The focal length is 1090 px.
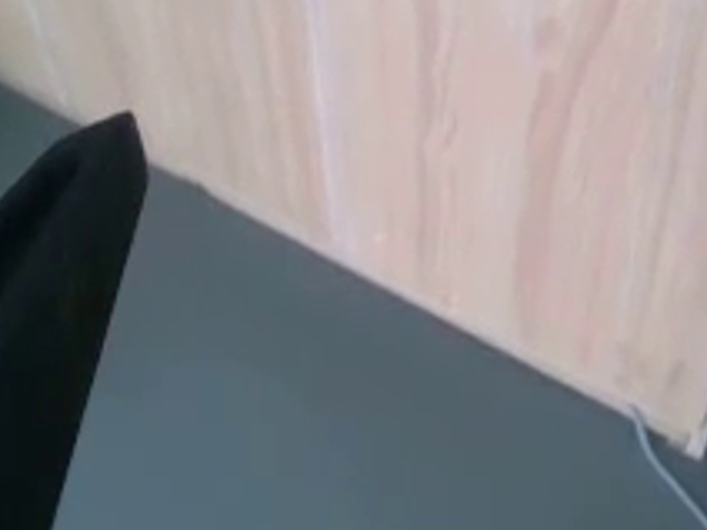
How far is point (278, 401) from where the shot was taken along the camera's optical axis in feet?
3.902

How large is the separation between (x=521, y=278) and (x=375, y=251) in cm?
18.3

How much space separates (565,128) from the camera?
86.2 centimetres

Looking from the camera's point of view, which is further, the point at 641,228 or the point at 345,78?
the point at 345,78

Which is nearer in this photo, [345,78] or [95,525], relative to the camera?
[345,78]

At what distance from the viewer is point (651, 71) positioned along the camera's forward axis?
77.0 centimetres

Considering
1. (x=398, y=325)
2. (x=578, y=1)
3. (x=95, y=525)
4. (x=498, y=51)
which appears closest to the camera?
(x=578, y=1)

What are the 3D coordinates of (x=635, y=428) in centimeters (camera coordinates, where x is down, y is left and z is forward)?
(17.3, -29.7, 113.8)

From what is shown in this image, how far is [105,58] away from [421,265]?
41.6 cm

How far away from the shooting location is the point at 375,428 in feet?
3.813

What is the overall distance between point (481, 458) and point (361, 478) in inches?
4.87

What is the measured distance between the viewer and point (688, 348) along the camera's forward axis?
0.963 meters

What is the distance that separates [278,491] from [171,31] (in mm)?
472

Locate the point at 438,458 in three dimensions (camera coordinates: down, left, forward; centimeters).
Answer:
(20.0, -9.1, 113.7)

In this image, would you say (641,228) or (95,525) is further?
(95,525)

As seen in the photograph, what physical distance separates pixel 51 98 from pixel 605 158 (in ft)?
2.478

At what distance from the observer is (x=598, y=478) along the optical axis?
1.110 m

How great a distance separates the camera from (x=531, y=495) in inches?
43.60

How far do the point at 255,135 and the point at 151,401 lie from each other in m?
0.306

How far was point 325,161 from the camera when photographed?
3.594 ft

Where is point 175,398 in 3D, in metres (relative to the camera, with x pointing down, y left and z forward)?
(0.143, 0.185, 1.202)

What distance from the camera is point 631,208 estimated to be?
34.72 inches

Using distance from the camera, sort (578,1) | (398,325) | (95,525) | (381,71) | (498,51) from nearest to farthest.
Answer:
(578,1)
(498,51)
(381,71)
(95,525)
(398,325)
